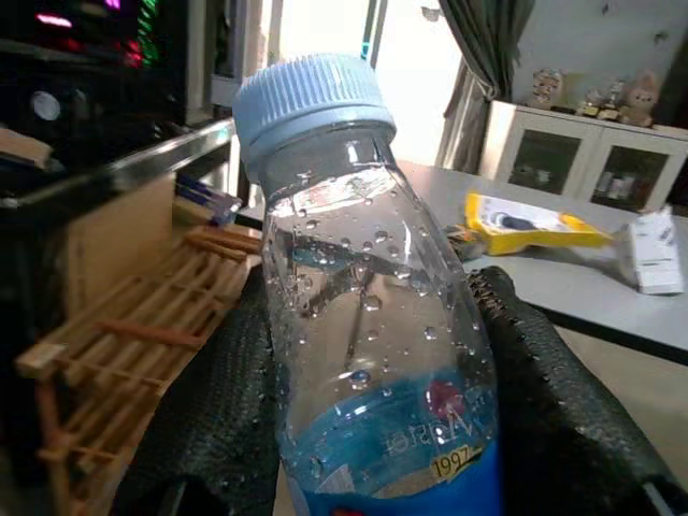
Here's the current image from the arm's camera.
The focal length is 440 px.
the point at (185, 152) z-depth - 40.0 inches
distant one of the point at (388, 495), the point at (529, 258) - the point at (529, 258)
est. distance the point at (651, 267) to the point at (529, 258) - 5.7 inches
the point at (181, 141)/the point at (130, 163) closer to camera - the point at (130, 163)
